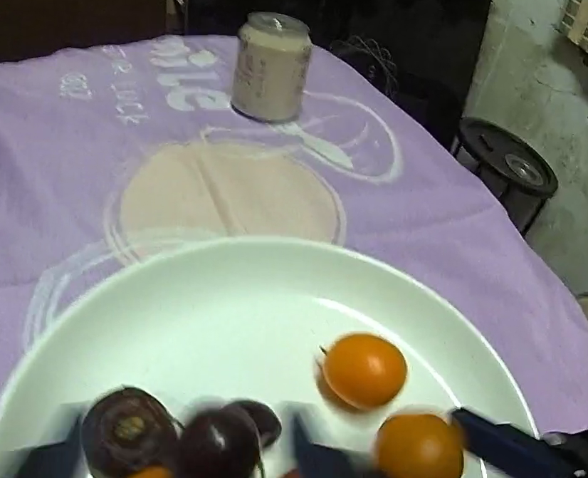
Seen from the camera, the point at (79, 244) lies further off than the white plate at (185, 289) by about 3.3 centimeters.
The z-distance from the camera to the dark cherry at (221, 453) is 10.9 centimeters.
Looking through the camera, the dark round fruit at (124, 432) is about 14.8 centimeters away.
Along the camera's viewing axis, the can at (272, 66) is 35.3 centimeters out.
